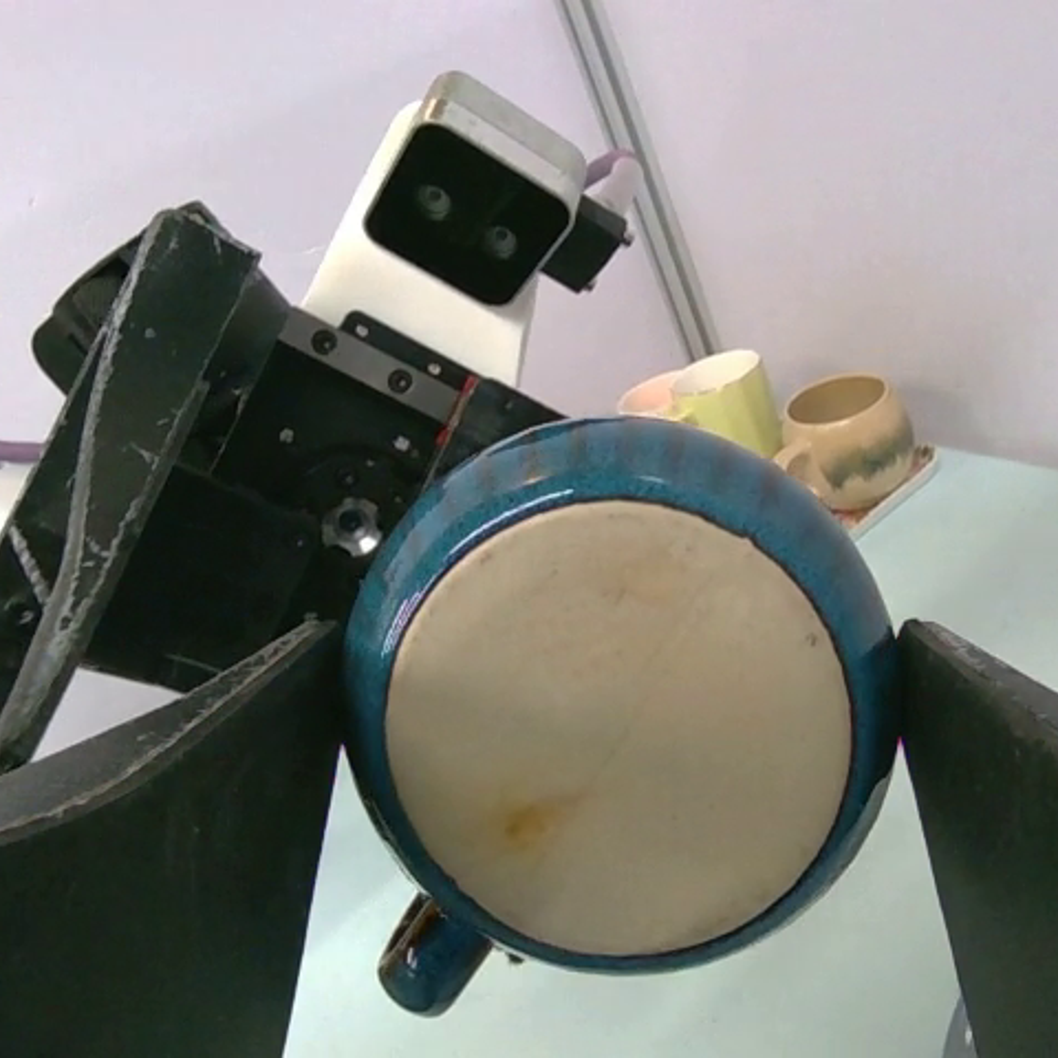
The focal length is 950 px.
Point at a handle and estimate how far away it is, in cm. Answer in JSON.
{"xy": [430, 970], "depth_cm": 15.1}
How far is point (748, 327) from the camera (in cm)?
95.9
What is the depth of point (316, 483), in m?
0.233
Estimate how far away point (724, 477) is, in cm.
12.6
